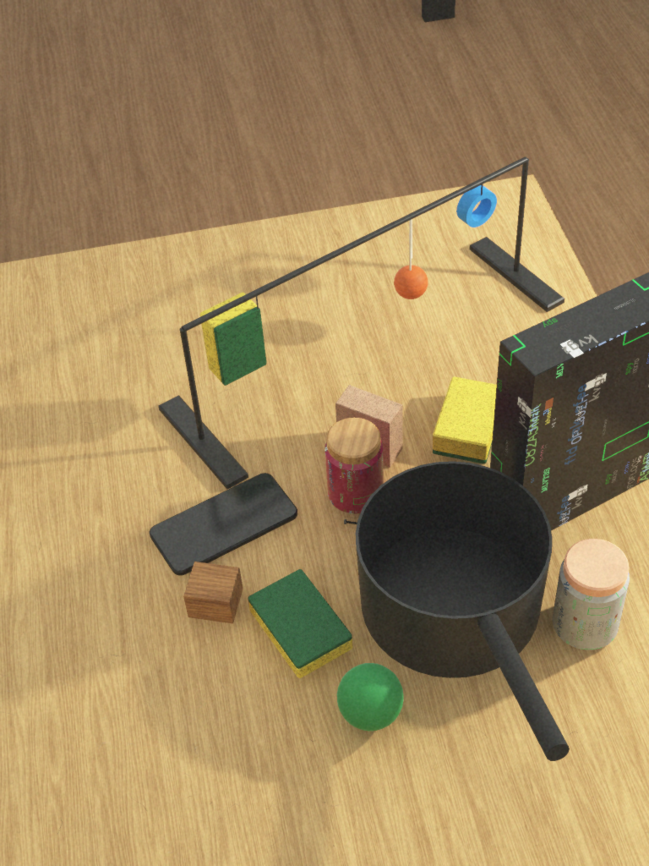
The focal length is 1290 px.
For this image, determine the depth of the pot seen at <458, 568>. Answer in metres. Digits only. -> 1.42
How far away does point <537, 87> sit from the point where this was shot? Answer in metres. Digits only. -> 3.65
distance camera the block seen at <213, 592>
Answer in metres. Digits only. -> 1.37
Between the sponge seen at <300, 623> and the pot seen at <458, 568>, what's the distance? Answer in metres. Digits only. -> 0.19
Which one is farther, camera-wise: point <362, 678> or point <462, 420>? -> point <462, 420>
